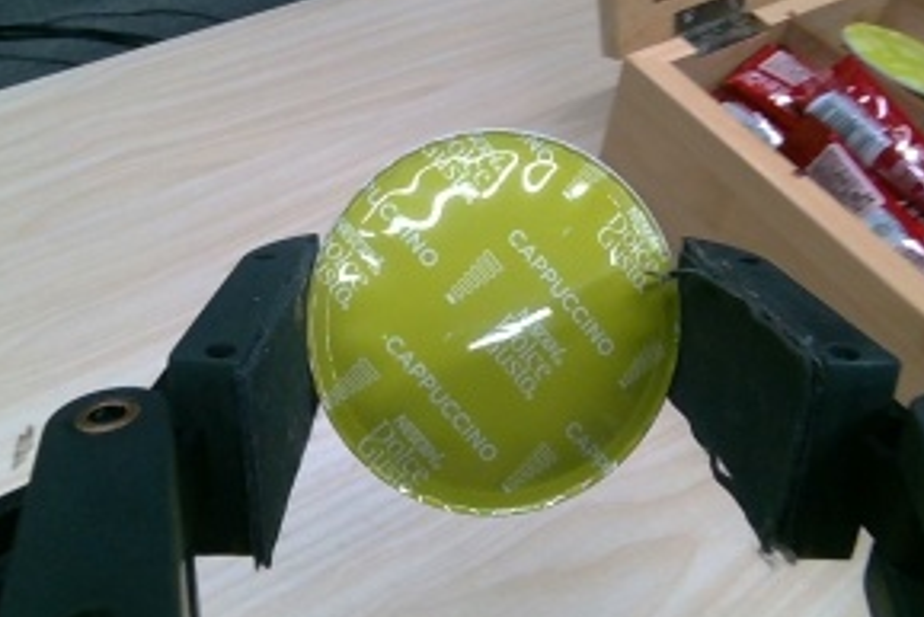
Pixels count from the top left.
Tell me how wide the lime-green coffee capsule at [493, 311] is. Answer in centimeters.

It measures about 4.6 cm.

How far is the lime-green coffee capsule at [493, 311] from me, looking through this camera in centimeters?

Its depth is about 8.4 cm.

